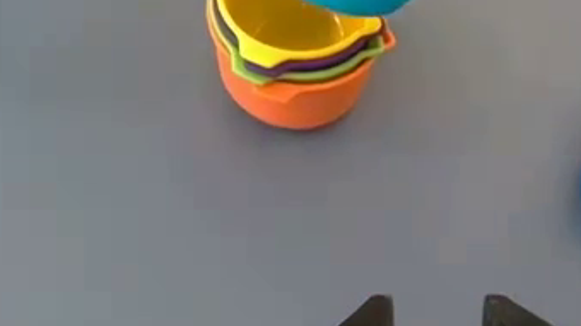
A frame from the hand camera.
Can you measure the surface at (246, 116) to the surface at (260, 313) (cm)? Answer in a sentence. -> The surface at (246, 116) and the surface at (260, 313) are 11.0 centimetres apart.
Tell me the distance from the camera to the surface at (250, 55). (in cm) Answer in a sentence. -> From the viewpoint of this photo, the surface at (250, 55) is 25.5 centimetres away.
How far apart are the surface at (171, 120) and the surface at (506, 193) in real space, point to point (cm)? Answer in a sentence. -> distance from the surface at (171, 120) to the surface at (506, 193) is roughly 19.4 centimetres
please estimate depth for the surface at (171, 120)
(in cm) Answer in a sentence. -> The z-distance from the camera to the surface at (171, 120) is 32.0 centimetres.
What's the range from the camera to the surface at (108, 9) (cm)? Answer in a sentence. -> Seen from the camera, the surface at (108, 9) lies at a depth of 34.4 centimetres.
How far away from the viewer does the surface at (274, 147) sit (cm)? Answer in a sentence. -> The surface at (274, 147) sits 31.6 centimetres from the camera.
